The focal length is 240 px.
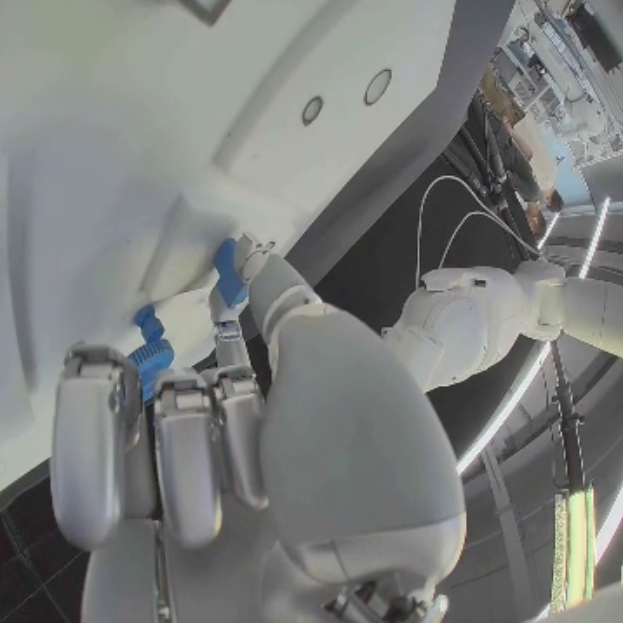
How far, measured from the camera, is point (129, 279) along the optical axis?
0.092 m

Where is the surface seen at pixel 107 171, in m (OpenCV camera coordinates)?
(-0.061, -0.037, 0.051)

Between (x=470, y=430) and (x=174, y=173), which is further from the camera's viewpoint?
(x=470, y=430)

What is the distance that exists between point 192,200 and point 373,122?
0.447 feet

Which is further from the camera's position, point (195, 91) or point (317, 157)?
point (317, 157)

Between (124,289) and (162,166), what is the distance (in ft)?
0.187

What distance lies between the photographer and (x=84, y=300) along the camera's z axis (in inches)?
2.83

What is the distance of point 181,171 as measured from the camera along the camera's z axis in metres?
0.078

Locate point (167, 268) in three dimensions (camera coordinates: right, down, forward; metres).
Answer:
(-0.071, -0.019, 0.104)

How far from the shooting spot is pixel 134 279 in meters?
0.095

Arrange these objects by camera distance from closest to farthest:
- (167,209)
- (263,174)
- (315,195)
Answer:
(167,209), (263,174), (315,195)

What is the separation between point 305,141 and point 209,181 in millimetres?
54

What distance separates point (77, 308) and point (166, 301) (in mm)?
65

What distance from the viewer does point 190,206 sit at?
0.294 feet

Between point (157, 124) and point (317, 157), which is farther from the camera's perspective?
point (317, 157)

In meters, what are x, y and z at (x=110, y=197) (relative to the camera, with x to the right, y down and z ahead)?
(-0.066, -0.033, 0.058)

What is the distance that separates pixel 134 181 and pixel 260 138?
0.170 feet

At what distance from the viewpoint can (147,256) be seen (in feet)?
0.304

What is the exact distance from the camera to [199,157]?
0.261ft

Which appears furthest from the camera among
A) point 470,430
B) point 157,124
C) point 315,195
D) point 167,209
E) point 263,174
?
point 470,430

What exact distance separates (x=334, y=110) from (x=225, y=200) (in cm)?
6.9

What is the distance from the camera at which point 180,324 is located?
0.587ft

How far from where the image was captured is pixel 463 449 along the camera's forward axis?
1055 mm
